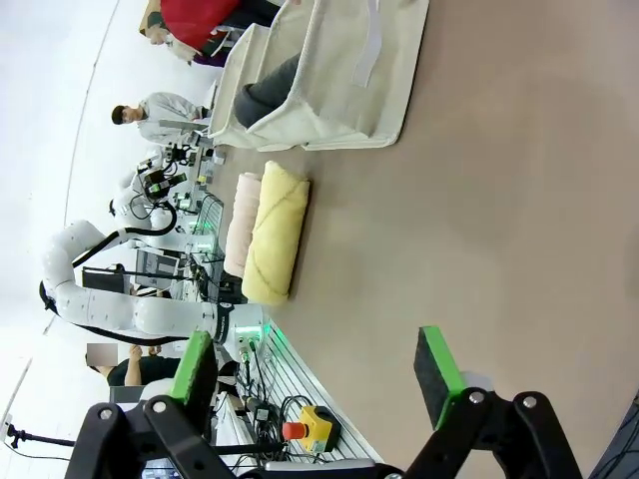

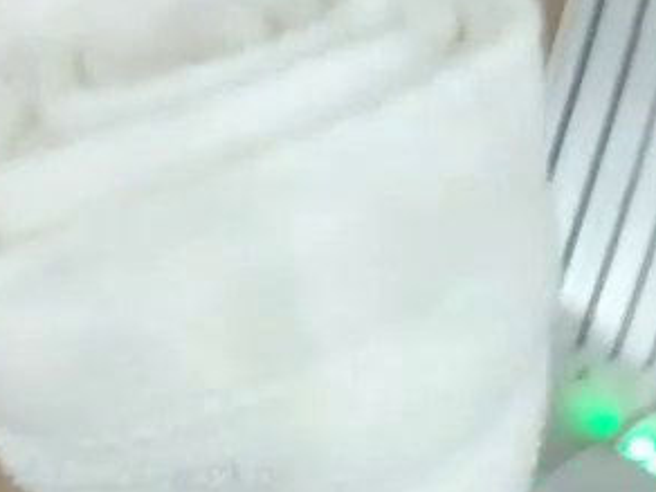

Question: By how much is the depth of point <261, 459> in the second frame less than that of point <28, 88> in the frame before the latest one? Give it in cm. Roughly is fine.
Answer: 371 cm.

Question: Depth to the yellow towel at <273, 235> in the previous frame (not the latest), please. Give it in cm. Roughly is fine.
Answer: 56 cm.

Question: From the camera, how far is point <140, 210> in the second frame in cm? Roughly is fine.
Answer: 6 cm.

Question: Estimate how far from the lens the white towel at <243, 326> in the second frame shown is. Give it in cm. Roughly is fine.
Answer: 6 cm.

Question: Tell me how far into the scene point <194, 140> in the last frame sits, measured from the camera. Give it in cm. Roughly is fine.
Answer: 7 cm.

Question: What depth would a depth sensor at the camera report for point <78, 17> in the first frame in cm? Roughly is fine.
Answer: 389 cm.

